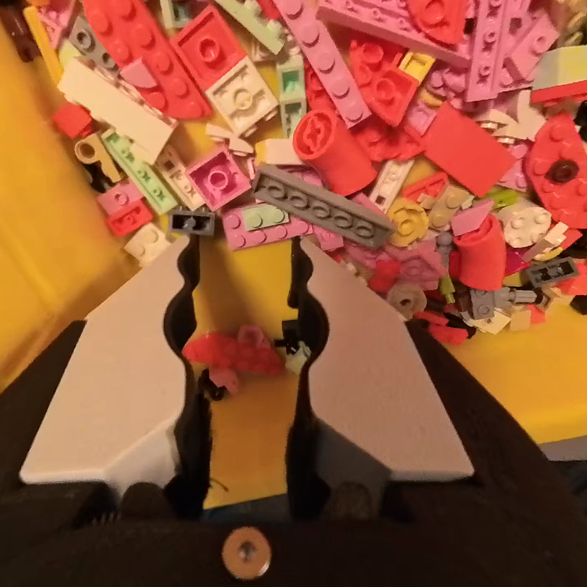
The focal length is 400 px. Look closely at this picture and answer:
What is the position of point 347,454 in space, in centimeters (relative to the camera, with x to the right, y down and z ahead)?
(0.8, 2.7, 7.0)

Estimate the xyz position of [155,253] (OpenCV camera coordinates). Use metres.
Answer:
(-0.054, -0.015, 0.147)

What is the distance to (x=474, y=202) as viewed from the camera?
15.2 cm

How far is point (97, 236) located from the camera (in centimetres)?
13.2

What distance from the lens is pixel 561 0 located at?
0.370ft

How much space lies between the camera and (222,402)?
0.189 m

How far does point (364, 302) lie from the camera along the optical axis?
0.104 meters

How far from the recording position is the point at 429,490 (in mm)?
65

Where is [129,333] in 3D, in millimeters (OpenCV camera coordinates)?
(-38, 9, 87)

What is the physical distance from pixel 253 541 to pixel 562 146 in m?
0.145

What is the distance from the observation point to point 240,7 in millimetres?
102

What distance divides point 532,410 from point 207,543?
0.474 feet

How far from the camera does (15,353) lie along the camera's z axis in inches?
3.48

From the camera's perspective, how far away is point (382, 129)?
130mm
